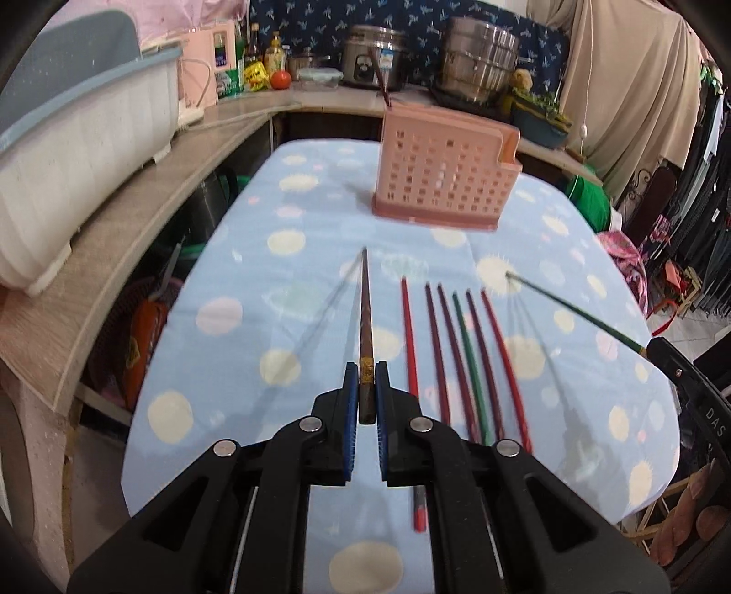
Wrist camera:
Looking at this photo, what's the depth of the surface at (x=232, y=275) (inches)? 10.9
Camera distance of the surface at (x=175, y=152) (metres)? 0.336
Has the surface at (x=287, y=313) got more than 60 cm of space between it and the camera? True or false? False.
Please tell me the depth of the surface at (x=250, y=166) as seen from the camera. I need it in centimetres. 70.3
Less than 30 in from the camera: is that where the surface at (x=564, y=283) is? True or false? True.
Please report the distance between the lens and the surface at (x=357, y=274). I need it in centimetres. 29.4
